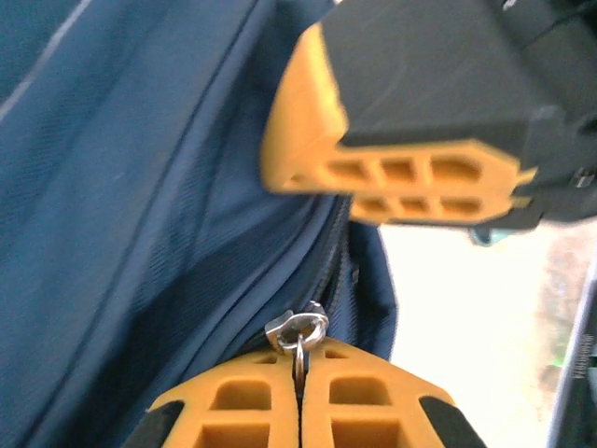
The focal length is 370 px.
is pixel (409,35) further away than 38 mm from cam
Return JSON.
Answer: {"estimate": true}
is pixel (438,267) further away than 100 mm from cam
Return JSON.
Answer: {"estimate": true}
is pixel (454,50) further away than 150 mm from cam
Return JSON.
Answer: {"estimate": false}
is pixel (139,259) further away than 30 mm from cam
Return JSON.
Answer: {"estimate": true}
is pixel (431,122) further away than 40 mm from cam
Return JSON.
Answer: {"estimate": true}
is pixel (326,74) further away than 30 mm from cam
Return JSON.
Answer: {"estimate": true}
